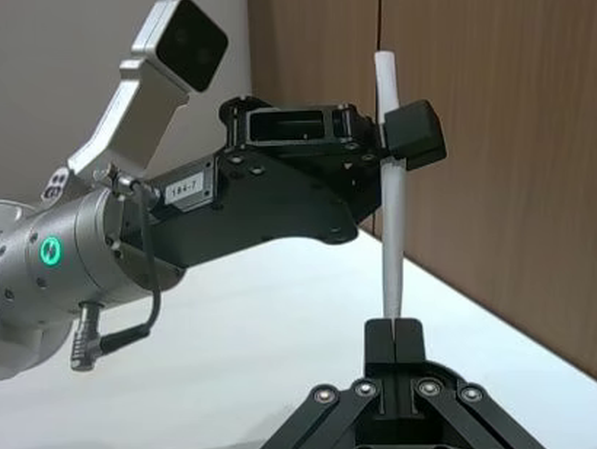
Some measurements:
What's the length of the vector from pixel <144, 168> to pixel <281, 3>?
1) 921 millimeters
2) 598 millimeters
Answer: 2)
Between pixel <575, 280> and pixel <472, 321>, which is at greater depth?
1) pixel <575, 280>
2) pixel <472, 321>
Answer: 2)
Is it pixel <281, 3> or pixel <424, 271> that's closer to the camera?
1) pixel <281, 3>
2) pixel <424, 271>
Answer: 2)
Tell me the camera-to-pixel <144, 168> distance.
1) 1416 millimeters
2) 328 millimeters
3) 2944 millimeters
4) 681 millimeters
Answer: 2)
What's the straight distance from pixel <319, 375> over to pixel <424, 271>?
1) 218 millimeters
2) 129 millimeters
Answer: 1)
